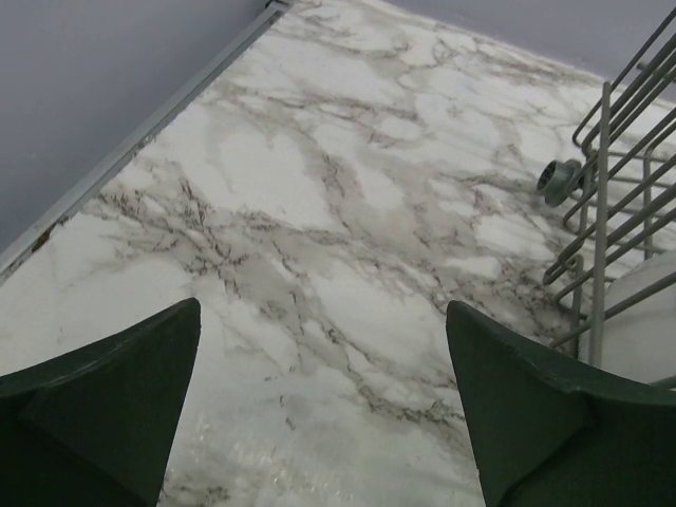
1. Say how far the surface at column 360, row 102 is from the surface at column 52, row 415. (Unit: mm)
It's about 330 mm.
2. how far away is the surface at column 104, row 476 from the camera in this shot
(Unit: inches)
Roughly 3.5 in from the viewpoint.
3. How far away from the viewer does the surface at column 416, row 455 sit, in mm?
Somewhere near 212 mm.
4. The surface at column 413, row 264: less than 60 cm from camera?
yes
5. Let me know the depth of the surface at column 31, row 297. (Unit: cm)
It's 22.5 cm away.
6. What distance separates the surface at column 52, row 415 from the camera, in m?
I'd say 0.073 m.
